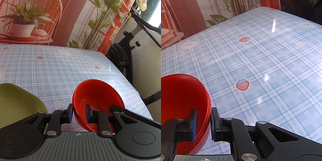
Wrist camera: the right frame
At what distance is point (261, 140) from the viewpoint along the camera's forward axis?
83 mm

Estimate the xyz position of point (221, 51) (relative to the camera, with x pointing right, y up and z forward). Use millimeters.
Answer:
(-48, 70, 379)

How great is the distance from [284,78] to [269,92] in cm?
4.2

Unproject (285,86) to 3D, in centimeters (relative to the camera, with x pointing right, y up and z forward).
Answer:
(7.7, -1.1, 26.6)

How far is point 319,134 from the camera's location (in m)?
0.19

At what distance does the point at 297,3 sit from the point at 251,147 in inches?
32.68

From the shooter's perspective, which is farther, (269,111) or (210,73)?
(210,73)

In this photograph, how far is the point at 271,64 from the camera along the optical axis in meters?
0.31

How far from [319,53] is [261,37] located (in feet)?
0.51

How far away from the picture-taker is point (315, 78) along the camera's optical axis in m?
0.26

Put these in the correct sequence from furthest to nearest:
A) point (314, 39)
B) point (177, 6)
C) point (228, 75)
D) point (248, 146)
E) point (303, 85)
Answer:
point (177, 6) → point (314, 39) → point (228, 75) → point (303, 85) → point (248, 146)

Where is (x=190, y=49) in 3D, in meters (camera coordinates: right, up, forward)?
(-0.146, 0.092, 0.430)

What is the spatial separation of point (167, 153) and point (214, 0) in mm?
669

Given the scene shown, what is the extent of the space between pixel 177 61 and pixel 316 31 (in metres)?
0.39

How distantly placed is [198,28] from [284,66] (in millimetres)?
493

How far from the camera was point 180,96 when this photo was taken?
171 millimetres

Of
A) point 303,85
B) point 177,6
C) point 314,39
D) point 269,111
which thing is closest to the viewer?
point 269,111

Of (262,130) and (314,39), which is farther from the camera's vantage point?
(314,39)

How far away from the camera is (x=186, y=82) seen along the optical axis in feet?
0.54

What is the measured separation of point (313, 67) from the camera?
28.3 centimetres

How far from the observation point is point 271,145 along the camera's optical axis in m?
0.07

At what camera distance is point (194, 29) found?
65.0 cm

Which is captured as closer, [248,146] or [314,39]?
[248,146]
